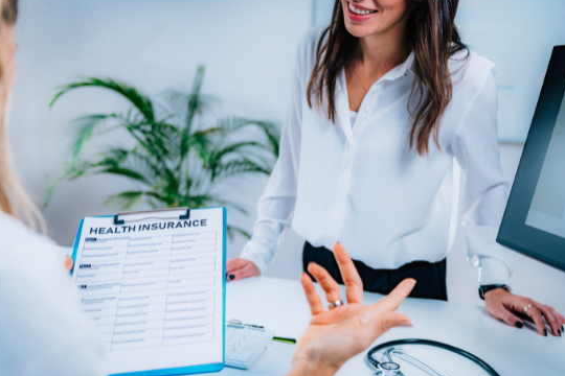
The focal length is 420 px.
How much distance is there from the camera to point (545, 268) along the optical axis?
2000 millimetres

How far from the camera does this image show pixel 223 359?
673 millimetres

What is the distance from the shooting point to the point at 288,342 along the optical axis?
0.86 m

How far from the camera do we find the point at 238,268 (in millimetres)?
1186

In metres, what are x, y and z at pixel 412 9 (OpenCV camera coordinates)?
(0.34, -0.47, 1.12)

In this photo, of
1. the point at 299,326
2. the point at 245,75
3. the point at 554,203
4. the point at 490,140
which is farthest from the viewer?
the point at 245,75

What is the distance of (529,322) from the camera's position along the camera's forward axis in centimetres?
96

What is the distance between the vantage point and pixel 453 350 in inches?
32.2

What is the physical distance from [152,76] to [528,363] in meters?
2.36

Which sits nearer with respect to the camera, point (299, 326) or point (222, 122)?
point (299, 326)

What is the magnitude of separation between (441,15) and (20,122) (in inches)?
106

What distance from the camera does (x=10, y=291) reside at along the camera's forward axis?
35 centimetres

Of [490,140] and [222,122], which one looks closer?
[490,140]

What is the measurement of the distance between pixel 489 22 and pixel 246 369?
1865mm

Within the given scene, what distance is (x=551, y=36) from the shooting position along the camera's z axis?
6.10 ft

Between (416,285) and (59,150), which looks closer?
(416,285)

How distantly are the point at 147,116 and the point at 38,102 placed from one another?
105 centimetres

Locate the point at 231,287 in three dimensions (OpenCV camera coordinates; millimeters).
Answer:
(-137, 270, 1120)

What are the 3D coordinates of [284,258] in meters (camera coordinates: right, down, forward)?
(0.01, 0.42, 2.48)

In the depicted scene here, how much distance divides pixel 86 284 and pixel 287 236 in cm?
175

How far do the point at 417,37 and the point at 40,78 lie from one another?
2505 millimetres

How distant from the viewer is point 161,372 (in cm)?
66

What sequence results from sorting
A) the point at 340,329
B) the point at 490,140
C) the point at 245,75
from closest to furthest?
the point at 340,329
the point at 490,140
the point at 245,75
